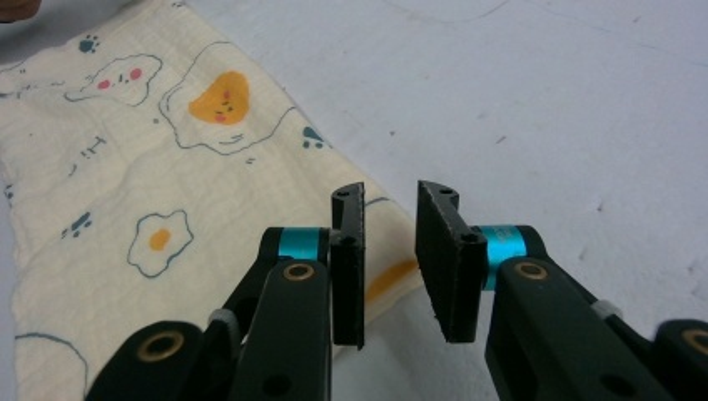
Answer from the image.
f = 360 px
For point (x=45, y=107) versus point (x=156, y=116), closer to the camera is point (x=156, y=116).
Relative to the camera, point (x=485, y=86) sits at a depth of 158 millimeters.
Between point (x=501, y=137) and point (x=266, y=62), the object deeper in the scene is point (x=266, y=62).
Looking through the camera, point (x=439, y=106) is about 158 millimeters away.
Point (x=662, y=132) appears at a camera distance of 129 millimeters.
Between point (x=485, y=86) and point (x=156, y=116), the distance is 174 millimeters.
